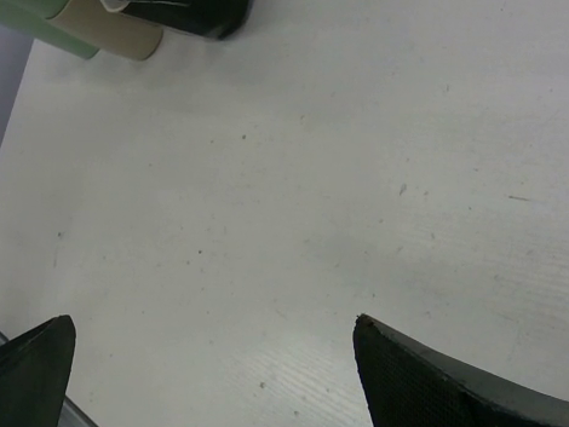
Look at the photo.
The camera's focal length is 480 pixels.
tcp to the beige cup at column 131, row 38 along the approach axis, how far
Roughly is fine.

15 in

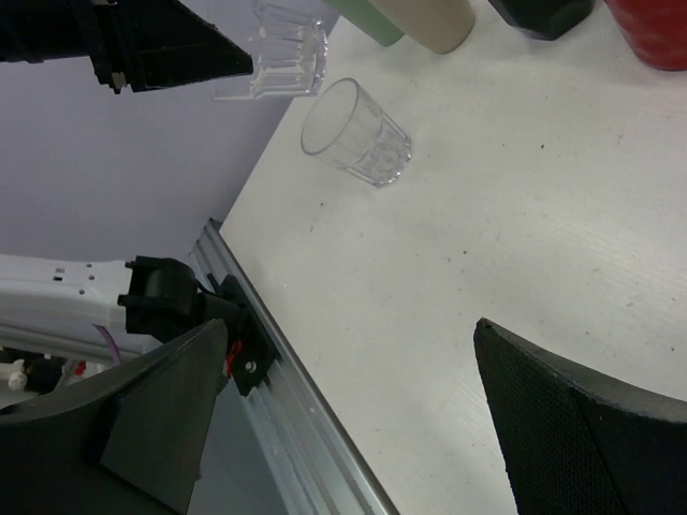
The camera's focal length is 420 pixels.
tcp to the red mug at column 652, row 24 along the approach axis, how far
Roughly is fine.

7 in

